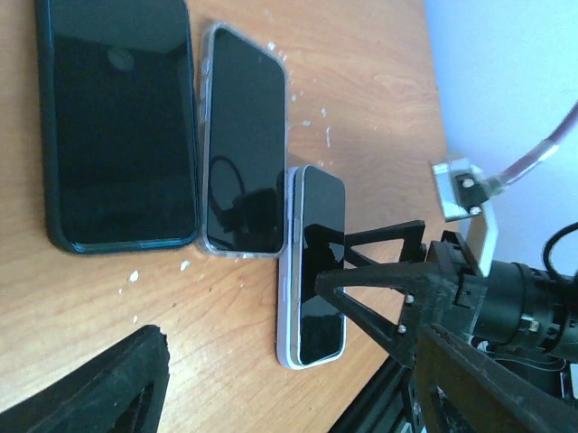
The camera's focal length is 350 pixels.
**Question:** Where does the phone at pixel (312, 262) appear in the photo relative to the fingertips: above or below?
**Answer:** above

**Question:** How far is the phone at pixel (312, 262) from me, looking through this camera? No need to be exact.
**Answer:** roughly 27 centimetres

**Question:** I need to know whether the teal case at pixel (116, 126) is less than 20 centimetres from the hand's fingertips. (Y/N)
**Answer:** Y

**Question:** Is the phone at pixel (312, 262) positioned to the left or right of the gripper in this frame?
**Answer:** right

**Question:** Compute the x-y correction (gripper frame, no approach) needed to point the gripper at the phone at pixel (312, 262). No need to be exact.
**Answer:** right: 2 centimetres, down: 7 centimetres

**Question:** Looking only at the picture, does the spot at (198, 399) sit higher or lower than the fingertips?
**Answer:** lower

